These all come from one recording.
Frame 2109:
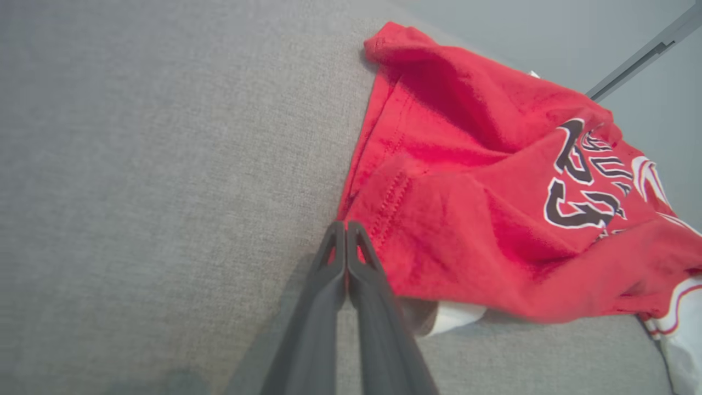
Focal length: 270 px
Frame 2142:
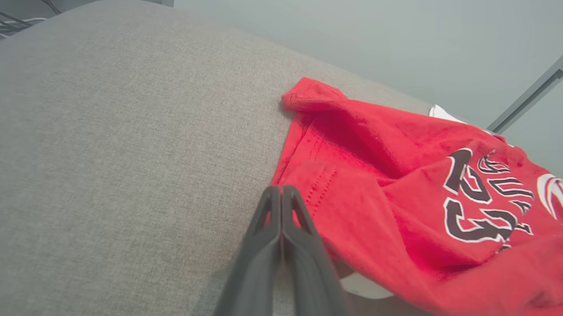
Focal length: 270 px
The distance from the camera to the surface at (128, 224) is 14 cm.
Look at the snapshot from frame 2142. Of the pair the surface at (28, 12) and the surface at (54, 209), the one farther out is the surface at (28, 12).
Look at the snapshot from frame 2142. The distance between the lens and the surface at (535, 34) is 61 cm.
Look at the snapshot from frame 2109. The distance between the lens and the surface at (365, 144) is 15 cm.
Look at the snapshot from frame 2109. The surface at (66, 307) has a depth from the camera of 8 cm.
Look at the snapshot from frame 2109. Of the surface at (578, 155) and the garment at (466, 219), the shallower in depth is the garment at (466, 219).
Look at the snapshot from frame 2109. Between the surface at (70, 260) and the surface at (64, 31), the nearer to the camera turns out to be the surface at (70, 260).
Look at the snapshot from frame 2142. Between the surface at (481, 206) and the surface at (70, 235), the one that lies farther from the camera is the surface at (481, 206).
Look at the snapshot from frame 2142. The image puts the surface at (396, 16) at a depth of 62 cm.
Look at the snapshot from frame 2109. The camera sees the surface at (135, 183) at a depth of 11 cm.
